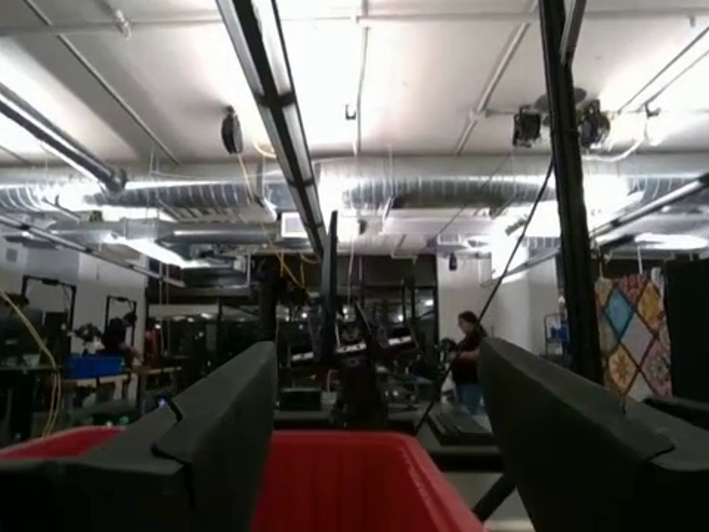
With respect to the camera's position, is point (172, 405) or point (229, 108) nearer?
point (172, 405)

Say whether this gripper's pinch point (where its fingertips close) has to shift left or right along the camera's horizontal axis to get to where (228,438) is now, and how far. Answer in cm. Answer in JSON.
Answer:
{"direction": "left", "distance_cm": 2.4}

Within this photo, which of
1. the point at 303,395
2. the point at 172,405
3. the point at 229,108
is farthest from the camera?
the point at 229,108

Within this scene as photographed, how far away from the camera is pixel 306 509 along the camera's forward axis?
1.883 feet

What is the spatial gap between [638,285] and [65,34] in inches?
172.33

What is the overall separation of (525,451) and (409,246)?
5.974 meters

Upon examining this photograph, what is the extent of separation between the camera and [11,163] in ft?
14.667

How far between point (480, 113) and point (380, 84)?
920mm

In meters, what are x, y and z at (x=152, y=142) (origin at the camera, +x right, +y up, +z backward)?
(-1.839, 1.124, -4.264)

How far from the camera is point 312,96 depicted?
12.355 feet

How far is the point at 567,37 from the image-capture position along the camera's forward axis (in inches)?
32.56

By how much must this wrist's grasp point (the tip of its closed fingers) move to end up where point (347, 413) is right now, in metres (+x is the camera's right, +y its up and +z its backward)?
(-0.015, -0.199, -0.600)

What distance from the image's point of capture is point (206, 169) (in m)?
4.623

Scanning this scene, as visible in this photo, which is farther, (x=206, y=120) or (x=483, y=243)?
(x=483, y=243)

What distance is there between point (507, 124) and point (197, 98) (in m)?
2.589

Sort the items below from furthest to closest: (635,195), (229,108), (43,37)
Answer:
(635,195)
(229,108)
(43,37)

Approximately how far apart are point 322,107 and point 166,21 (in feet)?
4.565

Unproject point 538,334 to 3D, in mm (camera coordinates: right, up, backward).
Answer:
(2035, -764, -5399)

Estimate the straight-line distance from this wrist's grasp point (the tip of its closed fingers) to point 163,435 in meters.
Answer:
0.057

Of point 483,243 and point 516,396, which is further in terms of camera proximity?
point 483,243

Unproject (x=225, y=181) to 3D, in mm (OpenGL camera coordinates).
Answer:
(-1252, 819, -4567)

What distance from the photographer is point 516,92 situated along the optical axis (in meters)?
3.752

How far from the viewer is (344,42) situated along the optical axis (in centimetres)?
315.7

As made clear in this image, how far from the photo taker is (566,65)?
0.831m

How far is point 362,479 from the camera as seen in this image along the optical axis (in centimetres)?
58.7

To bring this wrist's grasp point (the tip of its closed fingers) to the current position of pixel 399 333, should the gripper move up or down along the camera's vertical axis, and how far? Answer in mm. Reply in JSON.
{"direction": "down", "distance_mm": 79}

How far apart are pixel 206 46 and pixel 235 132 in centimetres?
85.3
